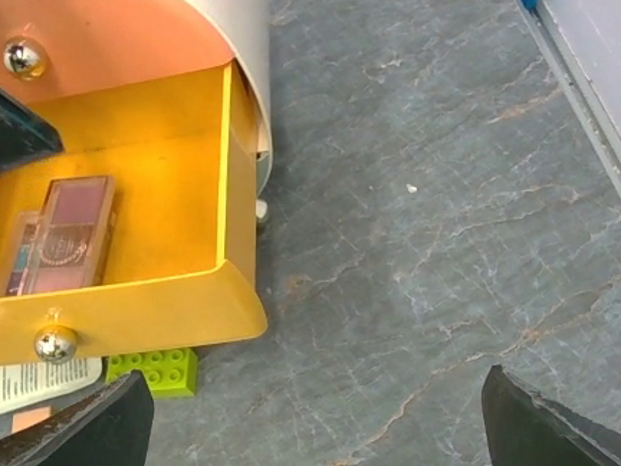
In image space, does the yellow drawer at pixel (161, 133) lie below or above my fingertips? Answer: above
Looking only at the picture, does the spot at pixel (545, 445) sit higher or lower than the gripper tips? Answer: lower
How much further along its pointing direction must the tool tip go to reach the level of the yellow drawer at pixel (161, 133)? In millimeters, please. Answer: 293 millimeters
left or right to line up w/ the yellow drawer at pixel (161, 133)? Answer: left
